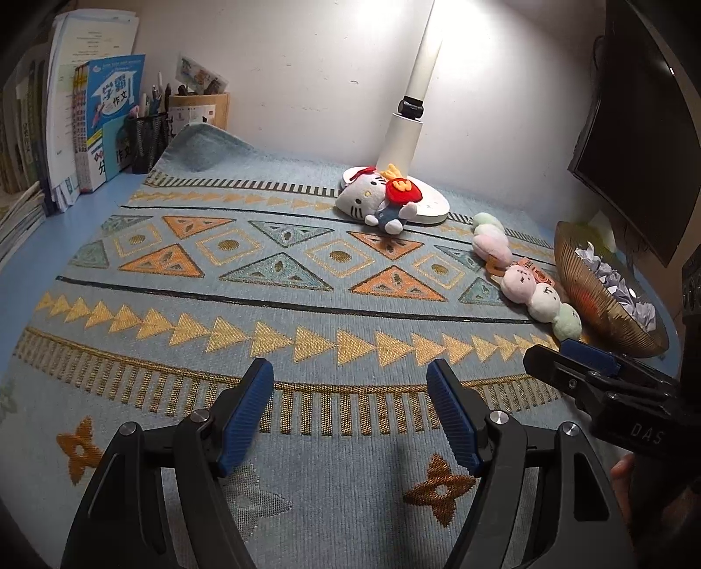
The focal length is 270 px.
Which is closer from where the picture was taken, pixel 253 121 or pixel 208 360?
pixel 208 360

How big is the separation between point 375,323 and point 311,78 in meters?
0.37

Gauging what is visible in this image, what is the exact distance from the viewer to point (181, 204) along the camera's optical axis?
24.5 cm

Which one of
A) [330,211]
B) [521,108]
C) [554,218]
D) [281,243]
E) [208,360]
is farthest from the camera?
[554,218]

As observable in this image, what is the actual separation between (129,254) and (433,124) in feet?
1.47

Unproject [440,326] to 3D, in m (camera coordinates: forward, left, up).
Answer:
(0.195, -0.070, -0.026)

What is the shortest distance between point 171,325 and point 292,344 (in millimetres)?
80

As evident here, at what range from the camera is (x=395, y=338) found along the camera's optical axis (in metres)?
0.18

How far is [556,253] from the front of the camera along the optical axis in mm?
274

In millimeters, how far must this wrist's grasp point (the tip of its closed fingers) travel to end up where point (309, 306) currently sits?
64

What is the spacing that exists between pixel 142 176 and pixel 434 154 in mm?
475

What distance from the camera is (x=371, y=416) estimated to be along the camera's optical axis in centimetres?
13.4

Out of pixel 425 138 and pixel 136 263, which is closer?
pixel 136 263

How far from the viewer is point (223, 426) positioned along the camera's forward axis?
6.9cm

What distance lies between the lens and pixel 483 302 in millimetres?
228

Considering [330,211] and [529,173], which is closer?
[330,211]

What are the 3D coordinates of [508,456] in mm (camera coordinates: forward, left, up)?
(54, -44, -45)

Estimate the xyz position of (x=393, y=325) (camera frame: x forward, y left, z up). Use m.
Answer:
(0.185, -0.032, -0.023)

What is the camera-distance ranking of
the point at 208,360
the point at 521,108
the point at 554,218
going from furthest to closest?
the point at 554,218
the point at 521,108
the point at 208,360

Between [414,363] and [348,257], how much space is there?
0.11m

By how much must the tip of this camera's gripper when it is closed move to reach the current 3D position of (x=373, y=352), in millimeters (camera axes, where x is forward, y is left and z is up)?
(35, -17, -3)

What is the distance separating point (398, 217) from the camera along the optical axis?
256 millimetres

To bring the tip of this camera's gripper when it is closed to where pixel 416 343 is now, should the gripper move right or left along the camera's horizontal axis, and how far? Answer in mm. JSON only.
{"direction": "right", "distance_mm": 47}

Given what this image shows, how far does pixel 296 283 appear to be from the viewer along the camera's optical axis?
196mm

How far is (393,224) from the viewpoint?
247 millimetres

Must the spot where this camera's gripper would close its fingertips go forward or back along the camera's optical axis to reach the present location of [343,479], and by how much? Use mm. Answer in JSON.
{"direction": "back", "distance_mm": 24}

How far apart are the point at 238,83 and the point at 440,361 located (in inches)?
17.48
